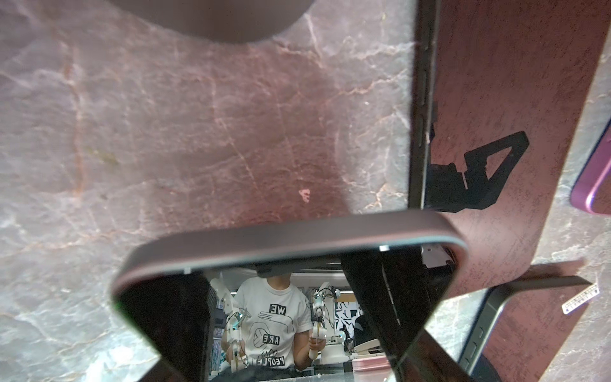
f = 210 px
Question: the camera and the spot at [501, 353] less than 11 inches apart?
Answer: Yes.

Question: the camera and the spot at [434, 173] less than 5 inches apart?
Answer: Yes.

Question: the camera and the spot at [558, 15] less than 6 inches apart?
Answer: Yes.

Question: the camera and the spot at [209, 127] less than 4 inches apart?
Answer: Yes.

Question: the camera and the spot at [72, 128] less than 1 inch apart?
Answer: No.

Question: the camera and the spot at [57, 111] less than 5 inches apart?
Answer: Yes.

